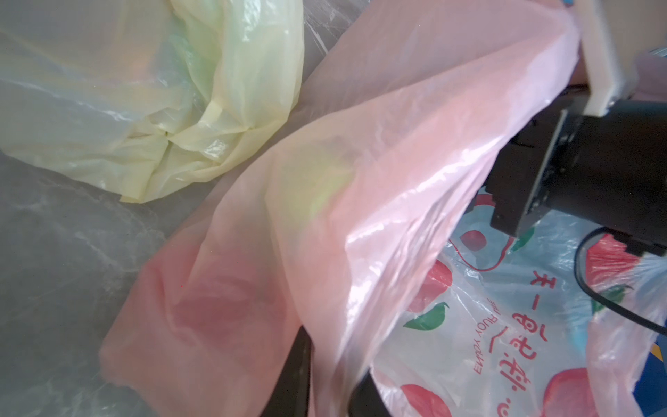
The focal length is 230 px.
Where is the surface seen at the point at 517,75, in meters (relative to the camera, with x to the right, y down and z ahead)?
(0.052, -0.033, 0.064)

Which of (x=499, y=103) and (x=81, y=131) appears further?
(x=81, y=131)

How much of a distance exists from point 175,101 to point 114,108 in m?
0.024

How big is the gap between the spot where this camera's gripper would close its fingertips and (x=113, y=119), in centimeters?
12.5

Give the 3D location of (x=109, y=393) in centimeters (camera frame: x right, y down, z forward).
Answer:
(-11.4, 9.2, 12.2)

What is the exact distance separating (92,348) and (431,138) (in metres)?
0.184

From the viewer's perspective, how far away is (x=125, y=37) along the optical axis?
0.287 ft

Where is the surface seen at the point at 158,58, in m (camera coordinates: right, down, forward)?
(-0.071, -0.058, 0.098)

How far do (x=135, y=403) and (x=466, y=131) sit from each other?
7.68 inches

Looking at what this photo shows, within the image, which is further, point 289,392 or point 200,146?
point 200,146

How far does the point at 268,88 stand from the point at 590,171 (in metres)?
0.152

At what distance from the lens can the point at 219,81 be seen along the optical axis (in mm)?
103

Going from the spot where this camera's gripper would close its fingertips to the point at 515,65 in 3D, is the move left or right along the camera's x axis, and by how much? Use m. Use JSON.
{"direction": "right", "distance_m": 0.052}

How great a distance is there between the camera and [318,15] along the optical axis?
246mm

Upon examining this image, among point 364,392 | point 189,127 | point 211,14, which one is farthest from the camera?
point 189,127

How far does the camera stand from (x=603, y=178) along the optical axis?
0.334ft

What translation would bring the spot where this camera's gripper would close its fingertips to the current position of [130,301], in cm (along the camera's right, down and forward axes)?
(-11.0, 0.0, 3.5)

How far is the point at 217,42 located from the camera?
96 millimetres

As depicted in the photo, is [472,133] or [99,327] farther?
[99,327]

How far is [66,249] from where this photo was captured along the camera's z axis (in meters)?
0.124

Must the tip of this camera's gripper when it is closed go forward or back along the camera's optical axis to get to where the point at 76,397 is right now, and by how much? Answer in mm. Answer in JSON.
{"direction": "forward", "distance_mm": 21}

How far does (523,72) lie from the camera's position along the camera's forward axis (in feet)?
0.210

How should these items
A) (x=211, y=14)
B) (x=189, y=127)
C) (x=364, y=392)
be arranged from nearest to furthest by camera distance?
(x=364, y=392)
(x=211, y=14)
(x=189, y=127)

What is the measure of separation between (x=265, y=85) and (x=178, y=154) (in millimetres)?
63

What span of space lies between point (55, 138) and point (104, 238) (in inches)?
2.29

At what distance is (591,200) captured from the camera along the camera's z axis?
4.30 inches

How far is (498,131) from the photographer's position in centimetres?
6.6
